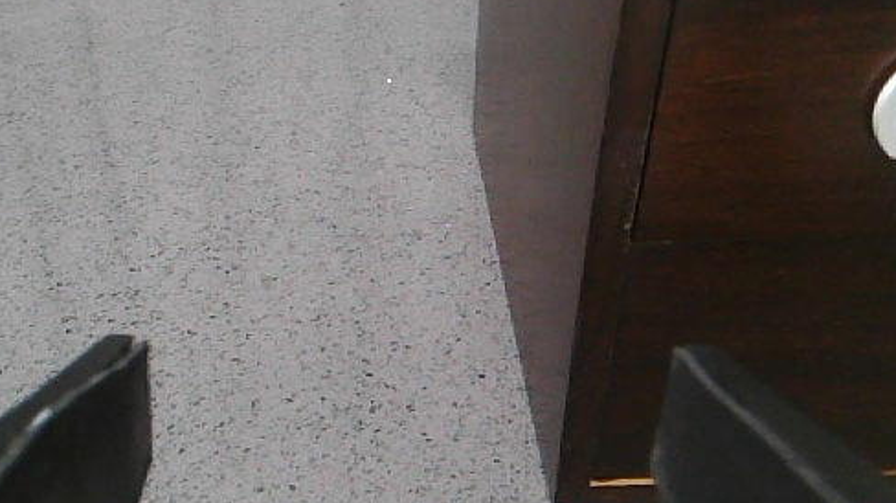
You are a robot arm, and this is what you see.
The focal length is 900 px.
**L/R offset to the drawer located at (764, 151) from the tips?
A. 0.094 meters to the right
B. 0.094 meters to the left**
A. 0.094 meters to the right

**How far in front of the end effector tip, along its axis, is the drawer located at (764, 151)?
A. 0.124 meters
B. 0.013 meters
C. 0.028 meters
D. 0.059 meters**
A. 0.124 meters

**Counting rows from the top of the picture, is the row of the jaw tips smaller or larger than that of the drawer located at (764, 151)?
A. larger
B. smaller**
A. larger

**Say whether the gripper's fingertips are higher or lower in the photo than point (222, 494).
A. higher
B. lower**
A. higher

